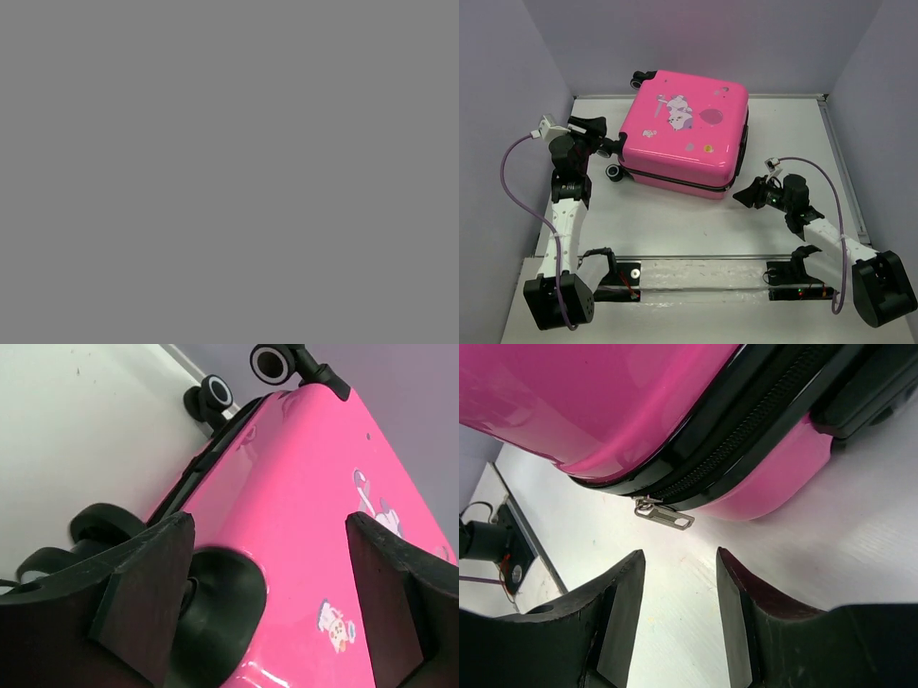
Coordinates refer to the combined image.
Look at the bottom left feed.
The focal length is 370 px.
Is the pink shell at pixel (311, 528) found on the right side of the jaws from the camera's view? Yep.
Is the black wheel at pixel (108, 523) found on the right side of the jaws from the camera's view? Nope.
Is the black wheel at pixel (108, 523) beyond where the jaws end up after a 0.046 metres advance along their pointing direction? Nope.
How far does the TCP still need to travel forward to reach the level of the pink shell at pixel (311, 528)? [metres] 0.059 metres.
